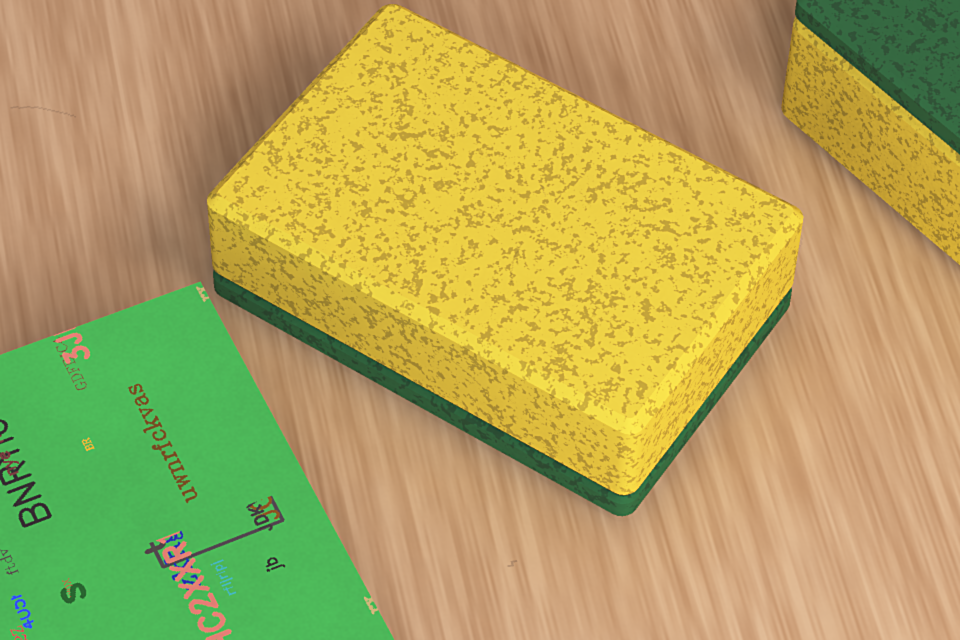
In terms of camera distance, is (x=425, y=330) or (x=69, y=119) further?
(x=69, y=119)

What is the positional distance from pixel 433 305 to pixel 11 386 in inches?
2.99

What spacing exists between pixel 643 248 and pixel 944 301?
0.067 metres

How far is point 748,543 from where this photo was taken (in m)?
0.577

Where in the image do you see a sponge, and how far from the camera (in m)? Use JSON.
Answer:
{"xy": [505, 255], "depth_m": 0.579}

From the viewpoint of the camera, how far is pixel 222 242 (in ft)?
1.943

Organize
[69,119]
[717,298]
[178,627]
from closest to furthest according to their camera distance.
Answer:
[178,627], [717,298], [69,119]

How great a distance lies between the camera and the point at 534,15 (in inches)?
25.67

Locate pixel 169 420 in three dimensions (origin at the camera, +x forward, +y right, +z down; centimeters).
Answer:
(56.4, -5.4, 1.8)

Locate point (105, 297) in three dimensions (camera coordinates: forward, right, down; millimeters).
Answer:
(608, -71, -4)

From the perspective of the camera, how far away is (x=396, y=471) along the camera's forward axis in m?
0.585

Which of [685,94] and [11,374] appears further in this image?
[685,94]

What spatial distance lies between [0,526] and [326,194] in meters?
0.087

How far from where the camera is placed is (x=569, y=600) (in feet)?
1.868

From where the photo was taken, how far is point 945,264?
0.616m

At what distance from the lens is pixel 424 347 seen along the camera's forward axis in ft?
1.892

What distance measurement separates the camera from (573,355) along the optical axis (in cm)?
56.6

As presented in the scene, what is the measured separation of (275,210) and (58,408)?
0.055 m
